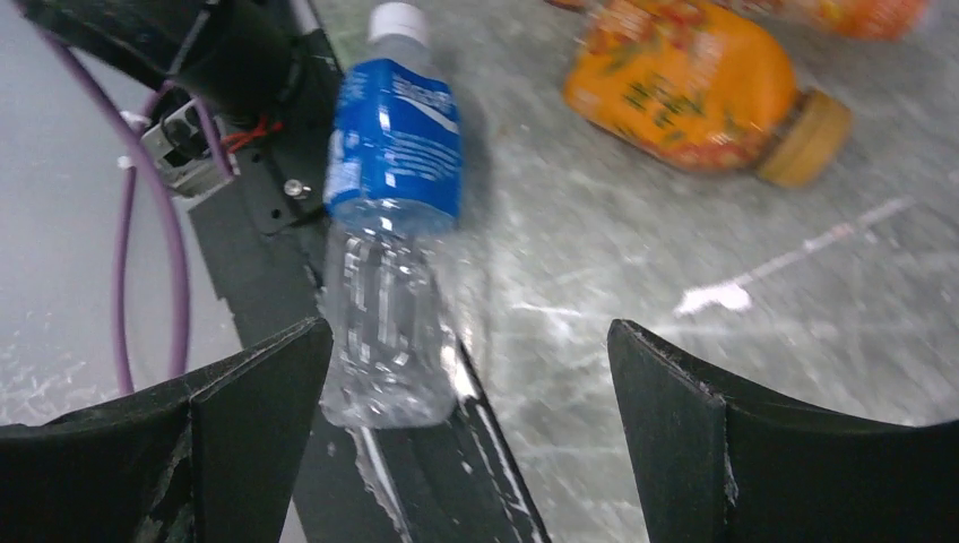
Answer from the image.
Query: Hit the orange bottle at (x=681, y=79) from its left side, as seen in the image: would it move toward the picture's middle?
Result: no
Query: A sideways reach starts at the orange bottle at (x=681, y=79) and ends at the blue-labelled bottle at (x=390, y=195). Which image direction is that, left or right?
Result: left
